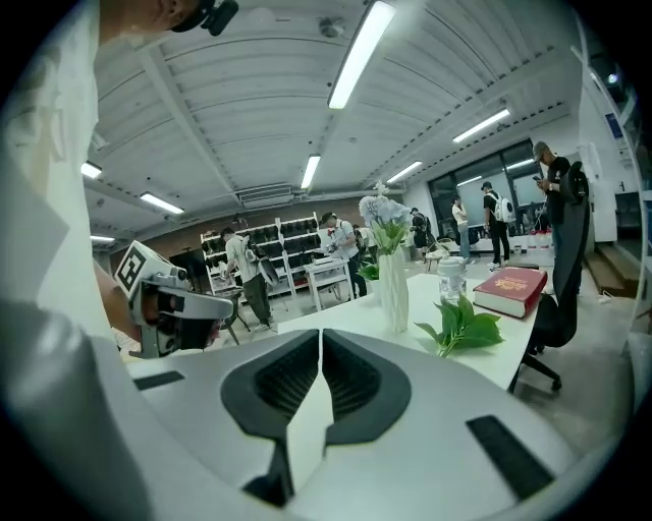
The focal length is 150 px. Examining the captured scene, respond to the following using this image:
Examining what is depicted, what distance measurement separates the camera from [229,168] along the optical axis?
2.479 m

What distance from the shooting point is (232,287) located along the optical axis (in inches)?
137.84

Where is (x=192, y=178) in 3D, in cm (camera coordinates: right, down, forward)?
(-261.5, -154.6, 228.5)

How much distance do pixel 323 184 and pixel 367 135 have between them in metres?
2.025

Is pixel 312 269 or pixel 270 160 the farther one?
pixel 270 160

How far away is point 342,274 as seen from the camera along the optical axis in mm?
2292

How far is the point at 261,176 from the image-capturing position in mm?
3156

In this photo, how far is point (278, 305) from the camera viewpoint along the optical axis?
3207 mm

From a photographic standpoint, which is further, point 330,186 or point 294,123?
point 330,186

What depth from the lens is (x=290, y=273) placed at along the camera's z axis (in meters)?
3.922

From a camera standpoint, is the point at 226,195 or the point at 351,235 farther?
the point at 226,195

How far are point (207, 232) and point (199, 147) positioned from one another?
2.511m

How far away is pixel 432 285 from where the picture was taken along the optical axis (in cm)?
61.0

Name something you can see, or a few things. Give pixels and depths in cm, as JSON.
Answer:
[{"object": "vase", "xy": [393, 292], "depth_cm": 35.4}]

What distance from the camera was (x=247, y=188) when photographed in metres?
3.396

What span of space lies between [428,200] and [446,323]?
541.5 centimetres

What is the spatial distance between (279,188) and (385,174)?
116.80 inches

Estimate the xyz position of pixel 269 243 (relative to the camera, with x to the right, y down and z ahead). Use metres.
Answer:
(-1.421, -0.335, 3.846)
